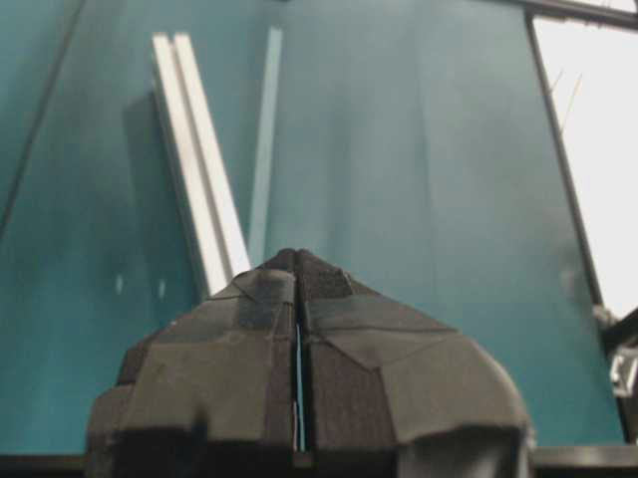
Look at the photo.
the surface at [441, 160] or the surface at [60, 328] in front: surface at [60, 328]
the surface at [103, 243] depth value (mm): 493
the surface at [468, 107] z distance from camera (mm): 676
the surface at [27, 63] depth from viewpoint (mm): 576
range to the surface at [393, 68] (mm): 686
